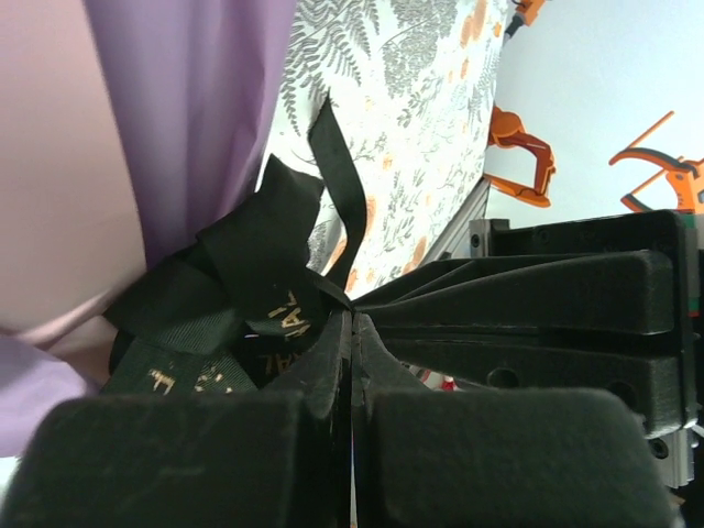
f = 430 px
the surface at column 473, row 112 depth (from camera) - 55.4 centimeters.
extra camera distance the surface at column 647, row 155 compared to the surface at column 462, row 364 - 48.5 centimeters.
estimated depth of the black ribbon seen at column 237, row 290 - 13.5 centimeters.
measured depth of the surface at column 128, row 231 - 12.8 centimeters.
